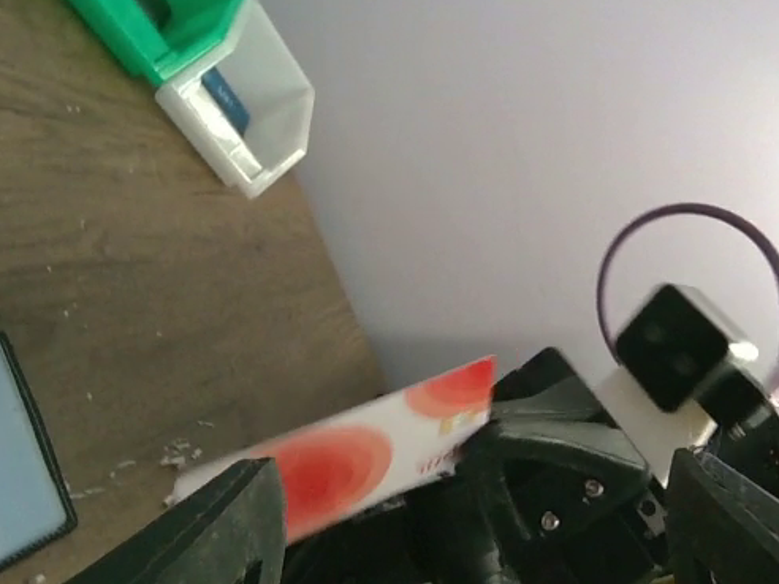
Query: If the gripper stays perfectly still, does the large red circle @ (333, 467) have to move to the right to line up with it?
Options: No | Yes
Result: Yes
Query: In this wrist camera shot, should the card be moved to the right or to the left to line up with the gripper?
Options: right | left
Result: right
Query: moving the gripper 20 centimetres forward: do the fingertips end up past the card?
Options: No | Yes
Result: Yes
